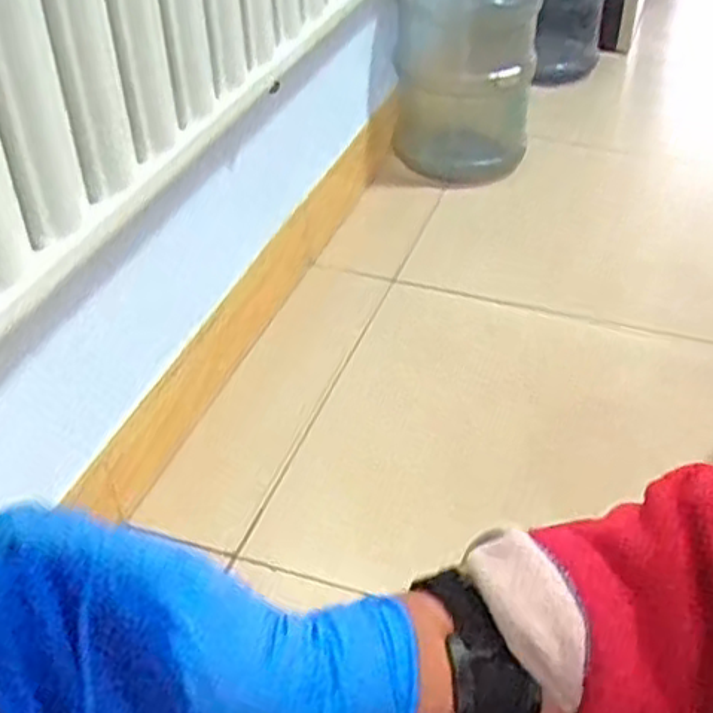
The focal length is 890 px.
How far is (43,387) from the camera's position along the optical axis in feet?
4.621

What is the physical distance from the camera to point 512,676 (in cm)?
32.5

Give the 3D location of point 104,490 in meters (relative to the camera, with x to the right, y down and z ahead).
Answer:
(-0.294, 0.157, 1.059)

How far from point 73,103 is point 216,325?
0.596m

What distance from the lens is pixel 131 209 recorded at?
36.83 inches

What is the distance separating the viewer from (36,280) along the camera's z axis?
31.60 inches

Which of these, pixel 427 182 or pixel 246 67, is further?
pixel 427 182

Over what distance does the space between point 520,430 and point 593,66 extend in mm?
1159

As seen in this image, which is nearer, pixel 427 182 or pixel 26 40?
pixel 26 40

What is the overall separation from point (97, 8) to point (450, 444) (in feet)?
2.690

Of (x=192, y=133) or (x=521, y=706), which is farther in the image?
(x=192, y=133)

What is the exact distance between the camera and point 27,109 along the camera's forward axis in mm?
739

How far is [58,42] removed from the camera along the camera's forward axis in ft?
2.496

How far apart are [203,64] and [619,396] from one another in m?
0.700

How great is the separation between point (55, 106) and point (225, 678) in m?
0.603

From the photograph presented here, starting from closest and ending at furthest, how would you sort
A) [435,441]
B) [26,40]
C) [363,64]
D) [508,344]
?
[26,40]
[508,344]
[435,441]
[363,64]

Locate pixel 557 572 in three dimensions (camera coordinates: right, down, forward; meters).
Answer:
(0.077, 0.083, 0.339)

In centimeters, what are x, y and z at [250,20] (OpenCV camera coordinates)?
(-12.5, -39.8, 106.7)

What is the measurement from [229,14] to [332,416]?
62.4 cm

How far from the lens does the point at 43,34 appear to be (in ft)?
2.426

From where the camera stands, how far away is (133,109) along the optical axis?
0.882 metres

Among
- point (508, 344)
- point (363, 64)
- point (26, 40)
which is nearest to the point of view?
point (26, 40)

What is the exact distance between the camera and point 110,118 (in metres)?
0.850
